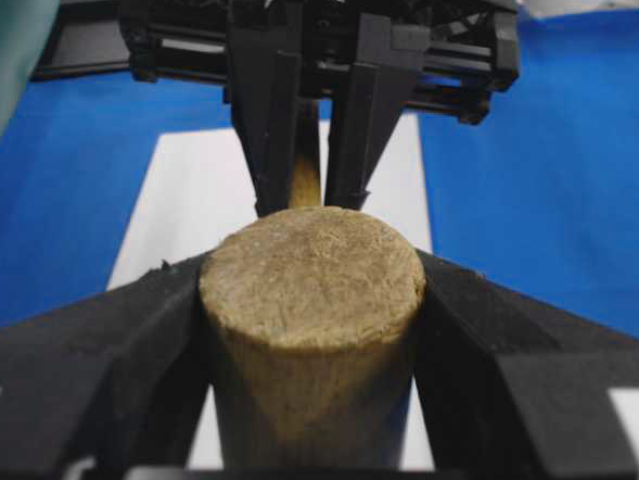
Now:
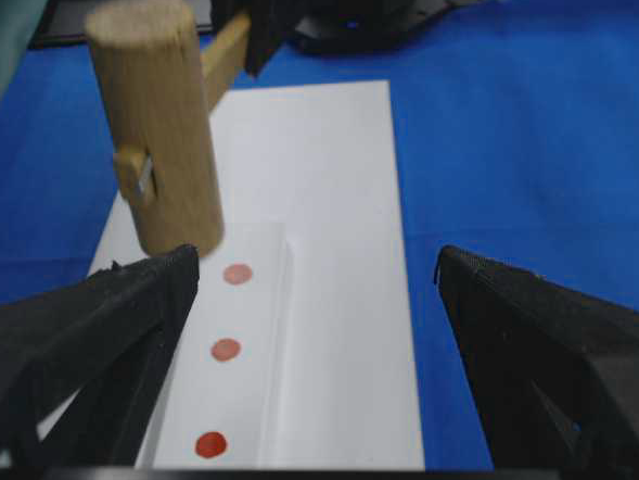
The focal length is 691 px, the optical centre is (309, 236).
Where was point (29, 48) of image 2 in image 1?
[32, 80]
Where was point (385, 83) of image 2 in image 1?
[416, 117]
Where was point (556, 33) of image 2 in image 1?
[601, 58]
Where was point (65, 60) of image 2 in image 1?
[70, 93]
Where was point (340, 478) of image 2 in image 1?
on the gripper
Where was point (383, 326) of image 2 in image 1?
hidden
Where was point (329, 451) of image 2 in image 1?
out of view
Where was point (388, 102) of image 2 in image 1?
[421, 140]
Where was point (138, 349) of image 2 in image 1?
on the gripper
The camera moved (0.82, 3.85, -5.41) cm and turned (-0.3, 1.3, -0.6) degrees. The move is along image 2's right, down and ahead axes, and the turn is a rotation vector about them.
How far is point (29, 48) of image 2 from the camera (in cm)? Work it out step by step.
In image 1: (32, 80)
Lens distortion: small
Corrected for the turn = (32, 80) rotated by (0.3, -1.3, 0.6) degrees = (15, 72)
Shift in y = 72 − 48 = 24 px
Pixels from centre = 72 − 236 = -164 px
Depth = (focal length × move down − pixels from centre × move ahead) / shift = (691 × 3.85 − (-164) × (-5.41)) / 24 = (2660.35 − 887.24) / 24 = 1773.11 / 24 = 73.9 cm
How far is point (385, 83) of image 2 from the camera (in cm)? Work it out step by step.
In image 1: (416, 117)
Lens distortion: small
Corrected for the turn = (416, 117) rotated by (0.3, -1.3, 0.6) degrees = (401, 115)
Shift in y = 115 − 83 = 32 px
Pixels from centre = 115 − 236 = -121 px
Depth = (focal length × move down − pixels from centre × move ahead) / shift = (691 × 3.85 − (-121) × (-5.41)) / 32 = (2660.35 − 654.61) / 32 = 2005.74 / 32 = 62.7 cm
